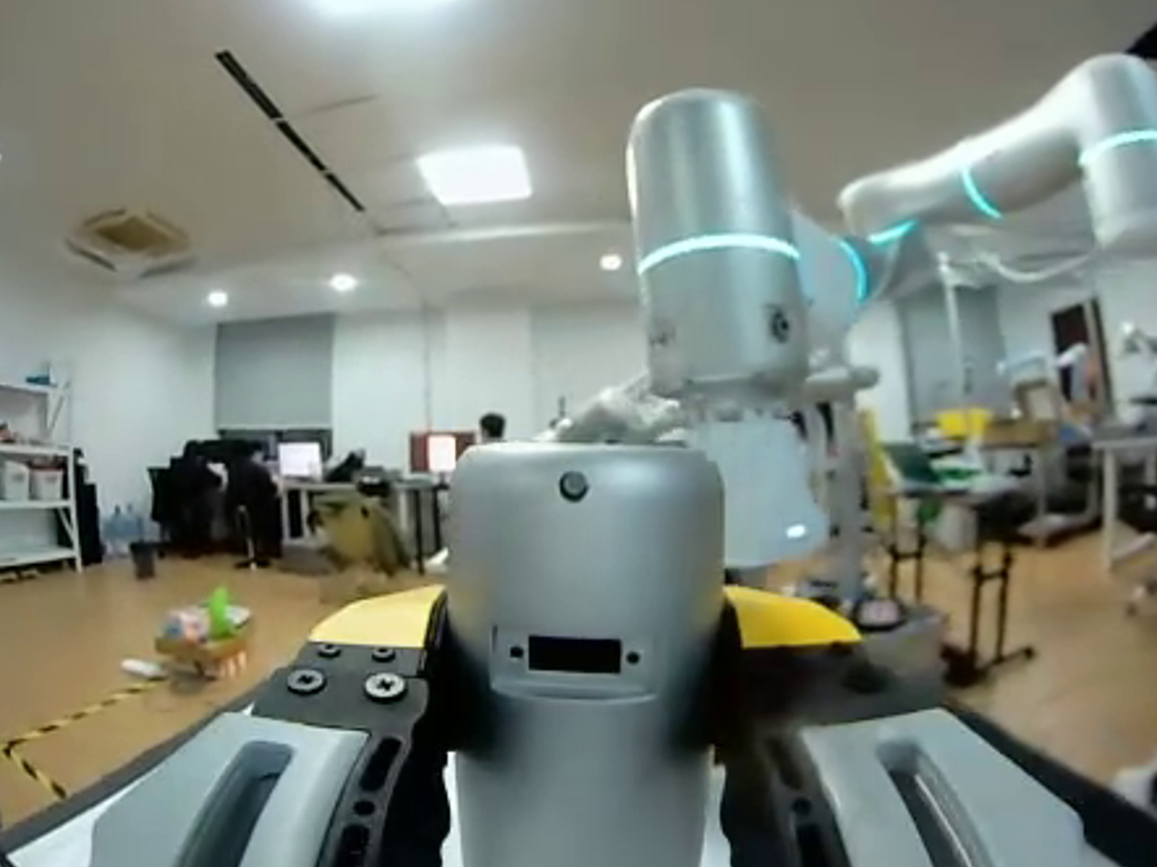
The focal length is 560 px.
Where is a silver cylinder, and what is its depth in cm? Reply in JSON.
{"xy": [713, 216], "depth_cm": 29.6}
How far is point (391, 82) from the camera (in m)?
2.178
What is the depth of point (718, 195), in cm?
29.8
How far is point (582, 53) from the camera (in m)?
2.155
